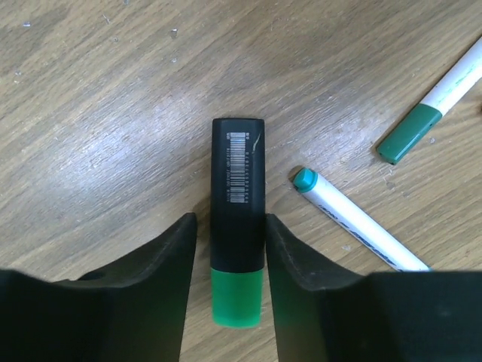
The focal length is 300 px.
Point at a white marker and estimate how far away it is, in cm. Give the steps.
Position in the image: (310, 184)
Endpoints: (352, 235), (368, 215)
Apparent size = √((368 - 352)² + (235 - 215)²) = 26 px
Real size ≈ 1.3 cm
Distance = focal length × real size / apparent size = 300 × 1.3 / 26 = 15.0 cm
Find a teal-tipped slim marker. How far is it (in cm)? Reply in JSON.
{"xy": [461, 78], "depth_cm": 13.5}
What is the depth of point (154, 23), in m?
0.130
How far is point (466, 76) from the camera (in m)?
0.134
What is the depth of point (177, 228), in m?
0.121
